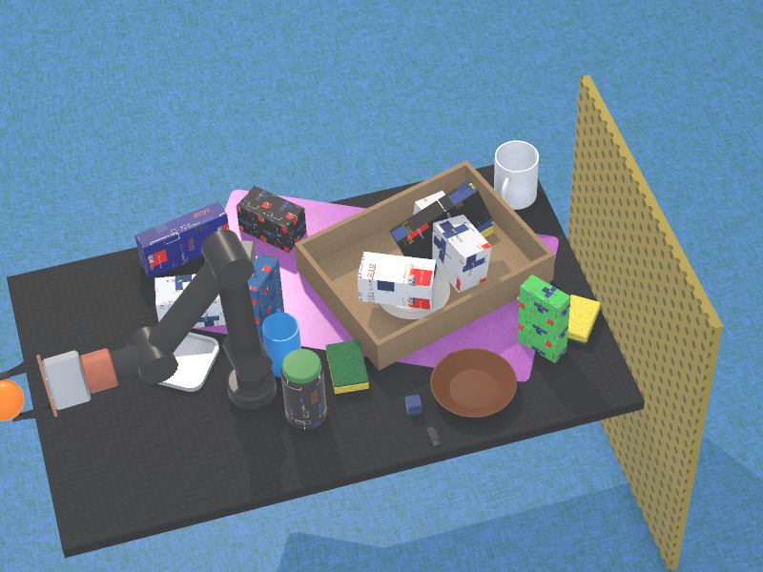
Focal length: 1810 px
### Of the two, pixel 604,68 and the sponge near 347,366, which is closest to the camera?
the sponge near 347,366

### How far from the mug near 516,173 is the sponge near 347,366 in meters?
0.53 m

### The box near 544,318 and pixel 612,357: distance in meters?
0.17 m

### Does the box near 544,318 lie beyond 2 m of the camera? Yes or no?
yes

